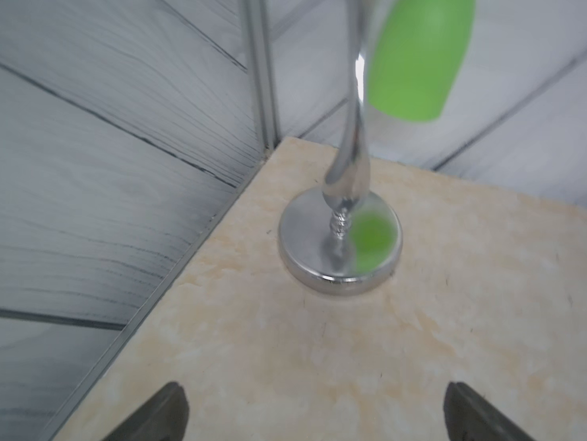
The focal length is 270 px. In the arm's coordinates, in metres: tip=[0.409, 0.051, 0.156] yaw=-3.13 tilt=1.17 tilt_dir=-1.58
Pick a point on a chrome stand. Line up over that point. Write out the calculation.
Chrome stand: pixel (339, 247)
Going straight down, the gripper lands at: (301, 437)
Error right in the image: about 0.038 m
Error up in the image: about 0.149 m
Image right, in the arm's axes = (cos(yaw), sin(yaw)) = (cos(-3.13), sin(-3.13)) = (-1.000, -0.012)
Image up, in the arm's axes = (-sin(yaw), cos(yaw)) = (0.012, -1.000)
Move = error right * image right + error up * image up = 0.038 * (-1.000, -0.012) + 0.149 * (0.012, -1.000) = (-0.036, -0.149) m
Target = tip + move = (0.409, 0.051) + (-0.036, -0.149) = (0.373, -0.098) m
Distance to move = sqrt((-0.036)^2 + (-0.149)^2) = 0.153 m
Lined up before moving (within 0.02 m)? 0.153 >= 0.02, so no
